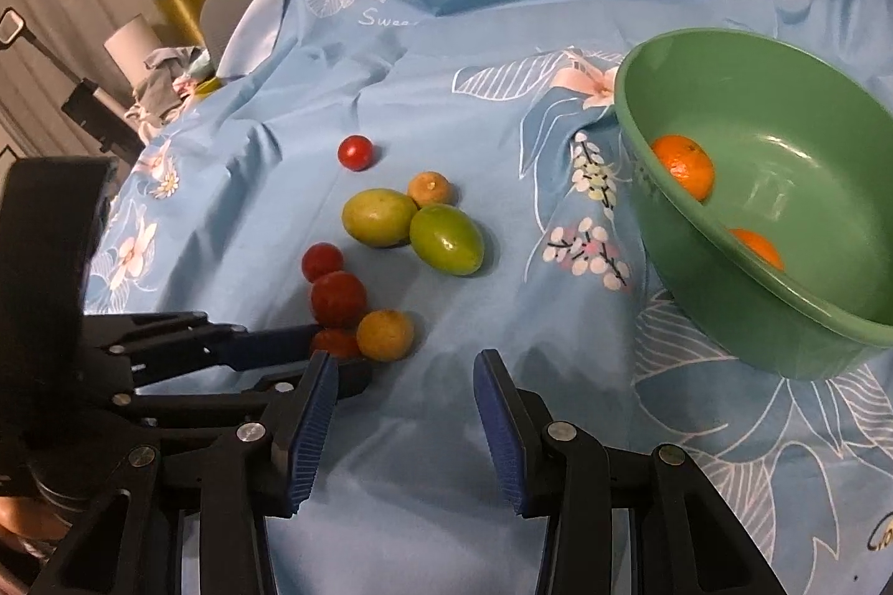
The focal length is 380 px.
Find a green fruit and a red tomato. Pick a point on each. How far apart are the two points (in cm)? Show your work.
Green fruit: at (444, 236), depth ≈ 18.3 cm
Red tomato: at (337, 295), depth ≈ 19.0 cm
Offset in the image plane ≈ 6.0 cm
Depth offset = 19.0 - 18.3 = 0.7 cm
Total distance = √(offset in the image plane² + depth offset²) = √(6.0² + 0.7²) = 6.0 cm
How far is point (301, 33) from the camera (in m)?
0.473
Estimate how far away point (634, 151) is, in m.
0.117
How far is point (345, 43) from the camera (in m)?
0.470
